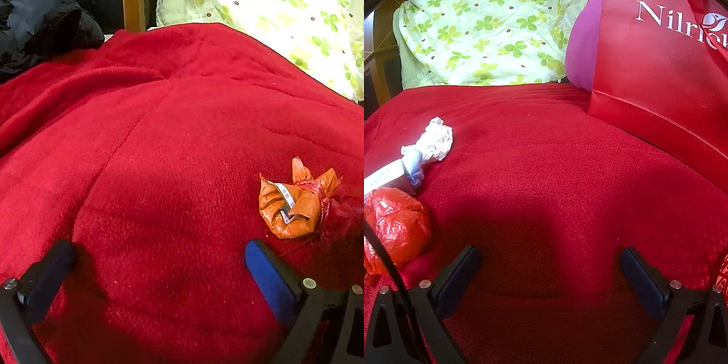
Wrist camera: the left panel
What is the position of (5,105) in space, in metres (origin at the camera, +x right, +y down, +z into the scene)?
(-0.228, -0.103, 0.175)

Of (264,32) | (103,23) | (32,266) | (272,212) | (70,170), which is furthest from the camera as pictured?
(103,23)

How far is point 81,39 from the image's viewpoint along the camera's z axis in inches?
11.98

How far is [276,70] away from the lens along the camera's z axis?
381 mm

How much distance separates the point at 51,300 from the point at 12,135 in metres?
0.200

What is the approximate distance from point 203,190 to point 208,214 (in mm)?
19

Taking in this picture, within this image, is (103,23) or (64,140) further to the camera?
(103,23)

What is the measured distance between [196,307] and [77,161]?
133 mm

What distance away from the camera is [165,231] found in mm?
112

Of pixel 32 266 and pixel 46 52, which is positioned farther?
pixel 46 52

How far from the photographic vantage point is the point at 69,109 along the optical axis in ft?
0.705

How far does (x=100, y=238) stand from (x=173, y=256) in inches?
1.64

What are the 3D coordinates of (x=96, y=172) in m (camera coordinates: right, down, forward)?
(-0.061, -0.007, 0.137)

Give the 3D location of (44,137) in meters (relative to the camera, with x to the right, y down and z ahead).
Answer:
(-0.140, -0.046, 0.169)

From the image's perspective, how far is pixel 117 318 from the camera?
79 millimetres

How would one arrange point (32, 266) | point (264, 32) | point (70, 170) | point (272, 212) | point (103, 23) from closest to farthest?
point (32, 266)
point (272, 212)
point (70, 170)
point (264, 32)
point (103, 23)

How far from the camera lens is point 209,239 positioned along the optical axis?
11.1 cm

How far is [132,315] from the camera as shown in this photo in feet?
0.266

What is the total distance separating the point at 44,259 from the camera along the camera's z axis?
0.075 meters

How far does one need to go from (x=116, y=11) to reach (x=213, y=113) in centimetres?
72.3

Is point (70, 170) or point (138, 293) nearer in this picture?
point (138, 293)

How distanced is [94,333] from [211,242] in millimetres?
79

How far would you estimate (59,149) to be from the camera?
6.10 inches
